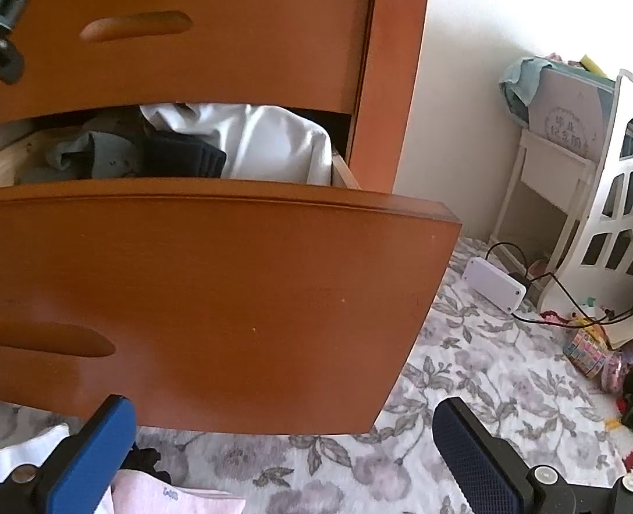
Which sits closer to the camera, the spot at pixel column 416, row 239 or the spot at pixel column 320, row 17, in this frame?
the spot at pixel column 416, row 239
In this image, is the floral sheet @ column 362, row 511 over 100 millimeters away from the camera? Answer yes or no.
yes
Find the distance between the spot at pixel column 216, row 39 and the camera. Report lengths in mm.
244 millimeters
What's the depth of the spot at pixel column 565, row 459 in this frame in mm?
307 millimeters
